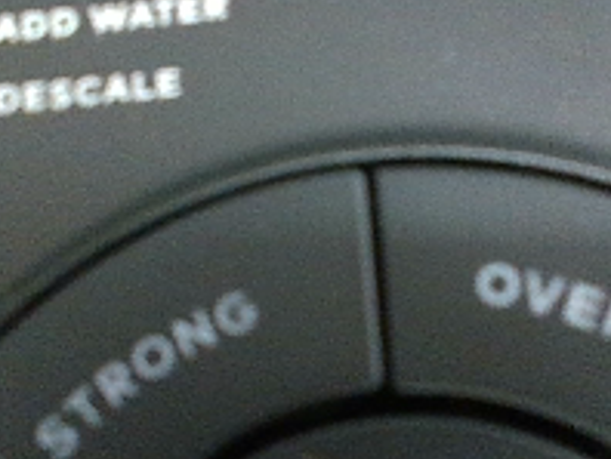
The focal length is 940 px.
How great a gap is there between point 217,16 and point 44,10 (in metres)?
0.011

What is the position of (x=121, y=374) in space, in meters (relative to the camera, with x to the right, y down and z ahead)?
(-0.010, 0.008, 0.052)

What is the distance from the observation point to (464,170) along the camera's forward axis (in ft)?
0.175

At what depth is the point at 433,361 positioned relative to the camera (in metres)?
0.051

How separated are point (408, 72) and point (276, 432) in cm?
2.2

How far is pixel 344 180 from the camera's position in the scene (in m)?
0.054

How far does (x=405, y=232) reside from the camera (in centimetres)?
5.2

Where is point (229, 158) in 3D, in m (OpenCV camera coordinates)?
(-0.004, -0.004, 0.056)

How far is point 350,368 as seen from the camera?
5.1 cm

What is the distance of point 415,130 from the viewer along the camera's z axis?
55 mm

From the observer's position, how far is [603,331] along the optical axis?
50 mm

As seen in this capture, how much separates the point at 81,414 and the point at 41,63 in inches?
0.86

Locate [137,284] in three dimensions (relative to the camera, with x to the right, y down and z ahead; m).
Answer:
(-0.009, 0.003, 0.053)

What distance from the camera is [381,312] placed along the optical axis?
0.051m

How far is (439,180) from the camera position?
0.053 m

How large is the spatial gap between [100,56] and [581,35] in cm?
2.9

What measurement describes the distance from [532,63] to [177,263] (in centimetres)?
2.4

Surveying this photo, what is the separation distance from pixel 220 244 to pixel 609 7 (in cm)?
2.7
